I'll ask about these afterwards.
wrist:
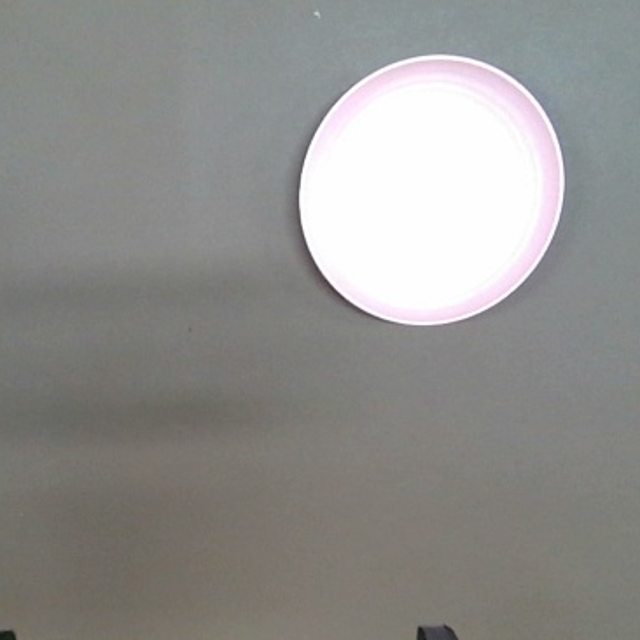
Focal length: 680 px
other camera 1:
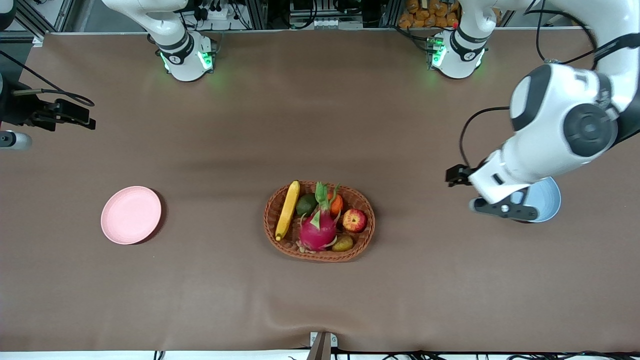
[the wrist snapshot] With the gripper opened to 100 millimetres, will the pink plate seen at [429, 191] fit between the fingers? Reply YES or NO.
NO
